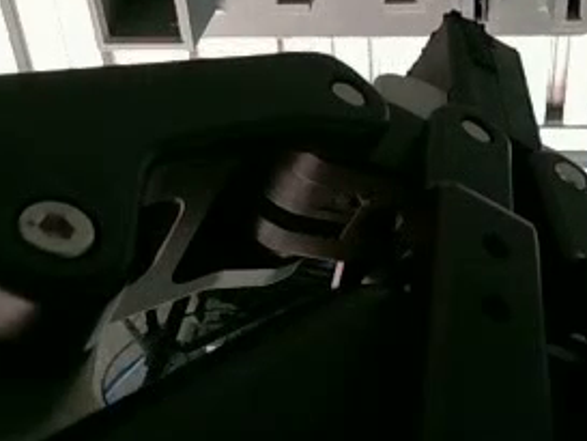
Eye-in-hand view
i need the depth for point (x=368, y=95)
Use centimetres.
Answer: 11.8 centimetres
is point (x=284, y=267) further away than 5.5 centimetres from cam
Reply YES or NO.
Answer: YES
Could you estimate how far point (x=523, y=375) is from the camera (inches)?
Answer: 3.1 inches
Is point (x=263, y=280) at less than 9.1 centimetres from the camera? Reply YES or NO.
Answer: NO
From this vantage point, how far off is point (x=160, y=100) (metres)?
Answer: 0.099 metres
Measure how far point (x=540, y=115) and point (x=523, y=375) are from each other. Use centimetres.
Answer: 31.5 centimetres
